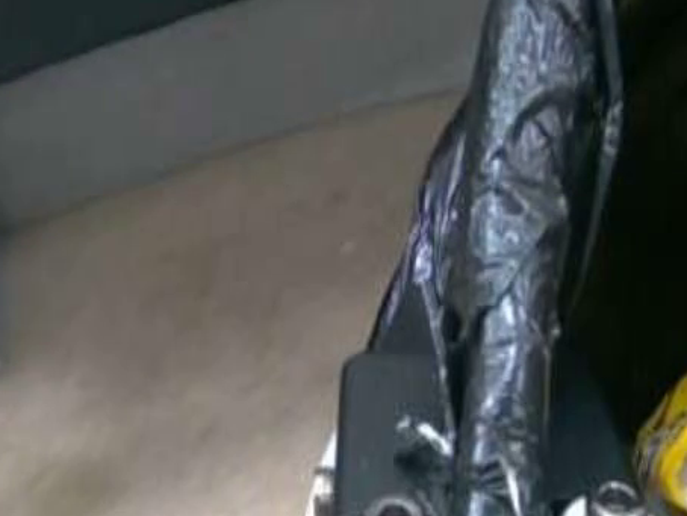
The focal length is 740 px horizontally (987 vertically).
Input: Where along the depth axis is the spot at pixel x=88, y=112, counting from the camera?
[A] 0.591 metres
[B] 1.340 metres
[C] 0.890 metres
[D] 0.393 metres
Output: [A]
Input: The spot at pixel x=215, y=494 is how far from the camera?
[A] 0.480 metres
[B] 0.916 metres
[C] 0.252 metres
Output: [A]
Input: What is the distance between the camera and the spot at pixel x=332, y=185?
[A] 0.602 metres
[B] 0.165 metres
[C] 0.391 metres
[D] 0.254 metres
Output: [A]
